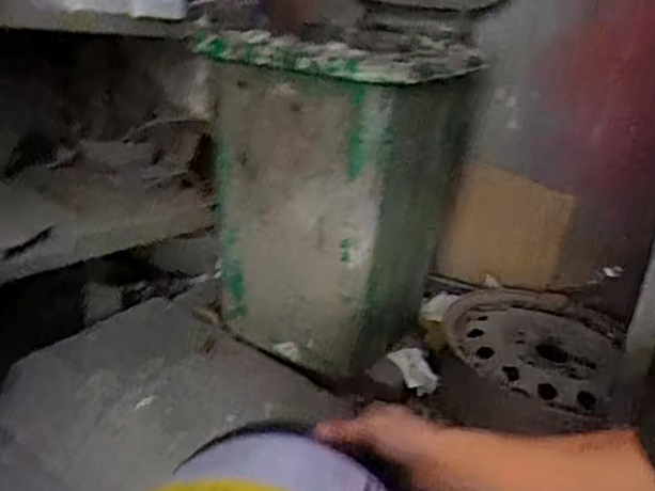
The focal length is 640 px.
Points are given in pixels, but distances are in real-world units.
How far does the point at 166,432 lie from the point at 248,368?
0.728ft

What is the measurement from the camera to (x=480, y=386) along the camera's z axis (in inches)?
39.97

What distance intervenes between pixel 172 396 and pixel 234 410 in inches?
3.84

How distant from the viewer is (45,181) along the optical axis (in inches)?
53.91

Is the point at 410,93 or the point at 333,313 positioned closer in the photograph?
the point at 410,93

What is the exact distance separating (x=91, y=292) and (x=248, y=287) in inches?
11.20

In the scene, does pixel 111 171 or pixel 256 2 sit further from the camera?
pixel 111 171

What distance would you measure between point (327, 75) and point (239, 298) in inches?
17.07

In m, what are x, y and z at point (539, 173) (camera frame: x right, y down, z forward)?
(0.394, -0.134, 1.202)

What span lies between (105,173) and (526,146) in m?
0.86

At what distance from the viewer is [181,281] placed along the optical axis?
137.4cm

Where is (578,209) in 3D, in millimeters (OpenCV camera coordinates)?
(486, -69, 1249)

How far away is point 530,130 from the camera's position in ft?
3.40

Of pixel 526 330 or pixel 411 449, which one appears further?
pixel 526 330

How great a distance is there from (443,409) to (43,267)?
729 millimetres

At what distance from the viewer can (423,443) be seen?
1.788ft

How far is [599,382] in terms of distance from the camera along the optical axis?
98.4cm

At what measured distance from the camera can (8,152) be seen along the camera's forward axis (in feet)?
3.92

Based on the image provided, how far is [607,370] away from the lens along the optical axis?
103.4 centimetres

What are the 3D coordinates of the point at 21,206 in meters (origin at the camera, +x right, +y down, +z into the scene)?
(-0.573, -0.073, 1.210)

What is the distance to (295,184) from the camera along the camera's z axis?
104.5 centimetres

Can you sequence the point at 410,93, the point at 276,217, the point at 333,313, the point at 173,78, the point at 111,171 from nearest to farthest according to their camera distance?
the point at 410,93 → the point at 276,217 → the point at 333,313 → the point at 173,78 → the point at 111,171

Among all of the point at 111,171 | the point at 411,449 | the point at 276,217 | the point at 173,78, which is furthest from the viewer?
the point at 111,171
